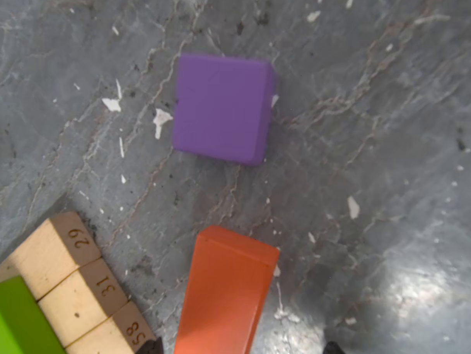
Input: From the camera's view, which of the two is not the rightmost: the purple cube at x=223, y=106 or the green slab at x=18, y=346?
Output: the green slab
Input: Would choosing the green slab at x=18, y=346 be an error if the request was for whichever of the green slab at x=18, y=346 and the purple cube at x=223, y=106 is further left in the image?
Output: no
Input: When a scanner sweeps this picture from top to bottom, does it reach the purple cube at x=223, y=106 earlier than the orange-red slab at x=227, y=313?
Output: yes
